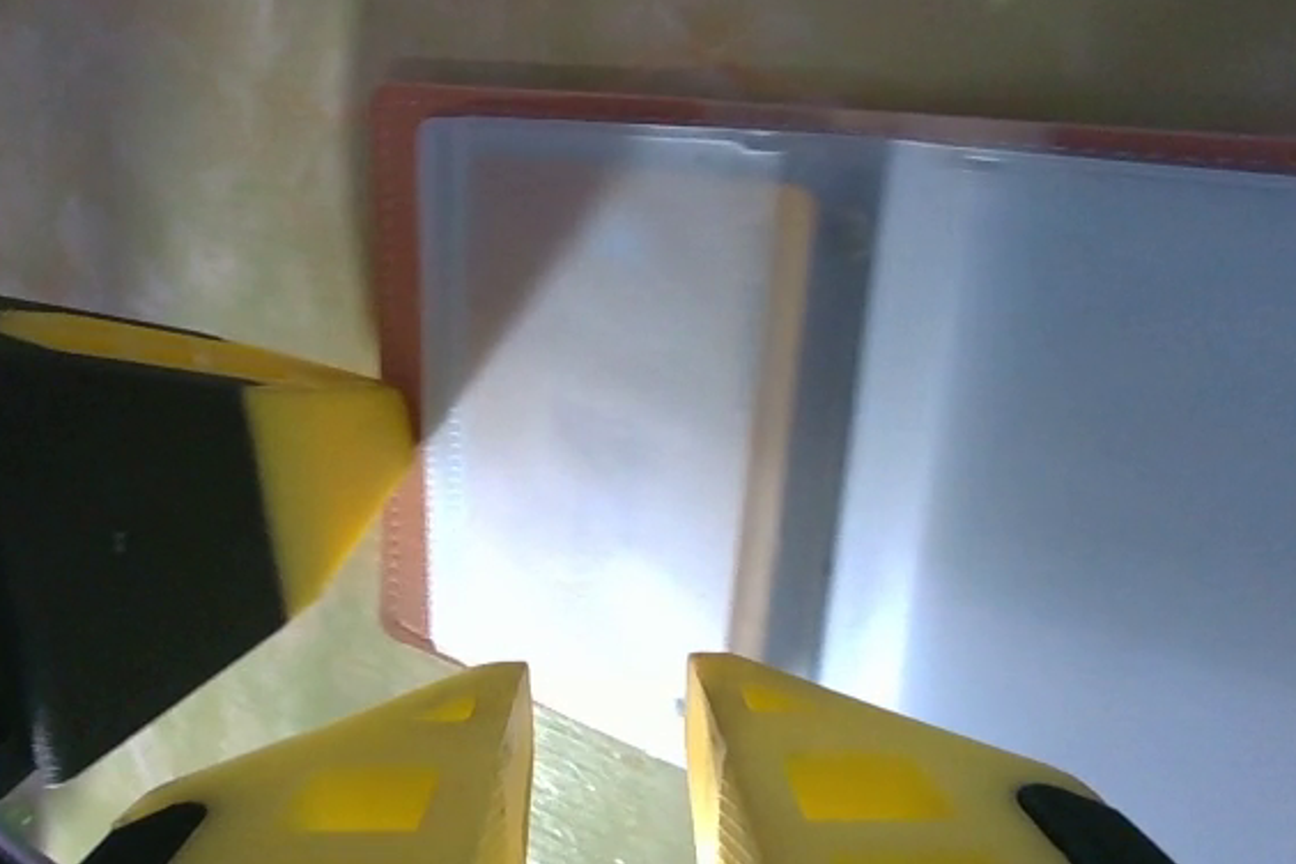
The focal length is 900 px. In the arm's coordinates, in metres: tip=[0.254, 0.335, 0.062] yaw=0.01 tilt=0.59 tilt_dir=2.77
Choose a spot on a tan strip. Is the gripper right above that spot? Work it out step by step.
Tan strip: at (777, 421)
Going straight down, the gripper lands at: (777, 532)
Offset right in the image ~ -0.001 m
Offset up in the image ~ 0.017 m
Image right, in the arm's axes = (cos(yaw), sin(yaw)) = (cos(0.01), sin(0.01)) = (1.000, 0.010)
Image up, in the arm's axes = (-sin(yaw), cos(yaw)) = (-0.010, 1.000)
Move = offset right * image right + offset up * image up = -0.001 * (1.000, 0.010) + 0.017 * (-0.010, 1.000) = (-0.001, 0.017) m
Goal = tip + move = (0.254, 0.335) + (-0.001, 0.017) = (0.253, 0.352) m
Distance to move = sqrt((-0.001)**2 + 0.017**2) = 0.017 m
Lined up (within 0.02 m)? 0.017 < 0.02, so yes
